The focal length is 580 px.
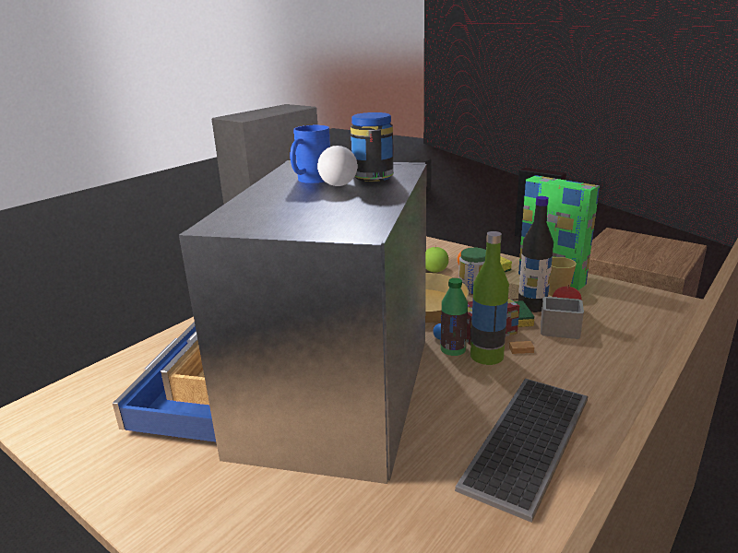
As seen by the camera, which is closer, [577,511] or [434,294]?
[577,511]

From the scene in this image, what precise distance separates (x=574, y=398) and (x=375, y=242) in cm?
60.5

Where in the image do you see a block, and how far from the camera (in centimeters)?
[521,347], 134.5 centimeters

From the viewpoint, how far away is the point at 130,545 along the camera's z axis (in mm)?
892

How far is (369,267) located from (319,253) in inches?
2.95

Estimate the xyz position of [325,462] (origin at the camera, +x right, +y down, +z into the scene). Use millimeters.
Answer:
(-75, 320, 999)

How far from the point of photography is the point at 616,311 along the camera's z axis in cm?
151.3

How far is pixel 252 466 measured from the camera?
40.86 inches

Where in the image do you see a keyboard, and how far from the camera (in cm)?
[523, 449], 103.1 cm

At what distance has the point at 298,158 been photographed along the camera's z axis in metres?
1.111

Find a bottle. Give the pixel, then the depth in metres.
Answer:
(490, 306), 1.248 metres

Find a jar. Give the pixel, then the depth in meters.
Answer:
(373,146), 1.079 meters

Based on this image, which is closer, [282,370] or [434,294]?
[282,370]

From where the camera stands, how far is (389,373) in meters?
0.926

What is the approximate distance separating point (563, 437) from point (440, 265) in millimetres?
768

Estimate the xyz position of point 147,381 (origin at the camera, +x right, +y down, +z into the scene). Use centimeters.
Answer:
(-44.8, 21.1, 117.1)

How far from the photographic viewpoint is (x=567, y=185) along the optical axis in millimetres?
1556

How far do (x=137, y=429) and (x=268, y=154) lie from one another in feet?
5.393

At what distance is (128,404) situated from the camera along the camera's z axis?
3.634 feet

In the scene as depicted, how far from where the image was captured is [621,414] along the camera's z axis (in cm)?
113.6

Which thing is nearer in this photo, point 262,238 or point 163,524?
point 262,238
